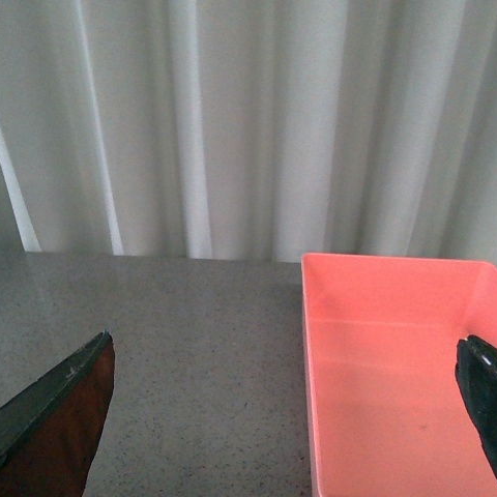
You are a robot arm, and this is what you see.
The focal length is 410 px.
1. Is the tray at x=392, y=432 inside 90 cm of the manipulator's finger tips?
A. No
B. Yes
B
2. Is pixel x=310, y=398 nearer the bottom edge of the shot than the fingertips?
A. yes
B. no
A
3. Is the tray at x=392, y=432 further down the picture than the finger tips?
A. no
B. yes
B
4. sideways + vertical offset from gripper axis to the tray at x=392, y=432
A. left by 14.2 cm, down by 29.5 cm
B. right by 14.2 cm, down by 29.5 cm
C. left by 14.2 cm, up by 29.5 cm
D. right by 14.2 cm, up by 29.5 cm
B
